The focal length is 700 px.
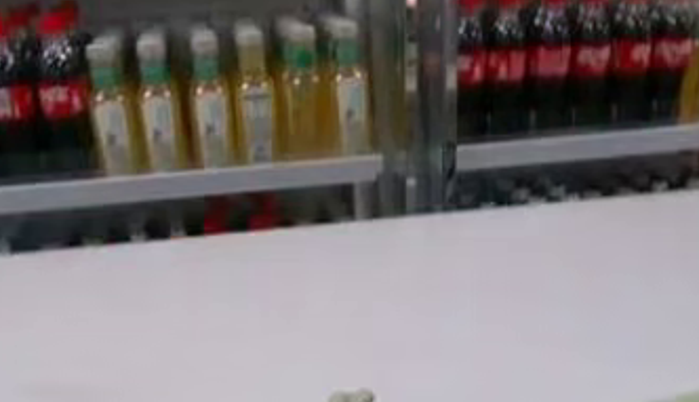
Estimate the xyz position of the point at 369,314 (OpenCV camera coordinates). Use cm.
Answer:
(1.1, 6.7, 40.8)

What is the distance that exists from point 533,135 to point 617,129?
0.15 meters

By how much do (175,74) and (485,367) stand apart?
33.04 inches

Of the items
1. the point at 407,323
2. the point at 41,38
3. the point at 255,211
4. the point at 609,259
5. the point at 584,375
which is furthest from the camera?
the point at 255,211

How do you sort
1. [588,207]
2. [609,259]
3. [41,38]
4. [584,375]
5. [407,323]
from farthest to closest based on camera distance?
1. [41,38]
2. [588,207]
3. [609,259]
4. [407,323]
5. [584,375]

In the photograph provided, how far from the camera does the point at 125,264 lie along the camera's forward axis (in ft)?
1.59

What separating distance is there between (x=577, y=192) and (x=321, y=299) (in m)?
1.07

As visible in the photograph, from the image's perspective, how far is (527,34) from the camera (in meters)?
1.15

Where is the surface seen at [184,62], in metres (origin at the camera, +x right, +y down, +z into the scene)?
(-0.254, -0.211, 1.072)

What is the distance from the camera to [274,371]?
34.6cm

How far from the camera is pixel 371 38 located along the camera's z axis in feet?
3.55

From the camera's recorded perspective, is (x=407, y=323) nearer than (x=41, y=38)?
Yes

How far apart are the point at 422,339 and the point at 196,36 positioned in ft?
2.57

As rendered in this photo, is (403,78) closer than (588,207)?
No

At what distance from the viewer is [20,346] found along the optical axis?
0.37m

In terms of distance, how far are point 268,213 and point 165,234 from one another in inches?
7.61

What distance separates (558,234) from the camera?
0.52 metres

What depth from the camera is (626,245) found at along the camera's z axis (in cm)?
50.4

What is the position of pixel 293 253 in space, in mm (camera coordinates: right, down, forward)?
(-41, 38, 500)

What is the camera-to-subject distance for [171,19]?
4.359 feet

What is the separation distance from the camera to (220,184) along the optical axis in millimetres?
1057

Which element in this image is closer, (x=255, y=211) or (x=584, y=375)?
(x=584, y=375)

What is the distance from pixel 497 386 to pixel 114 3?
1.18m
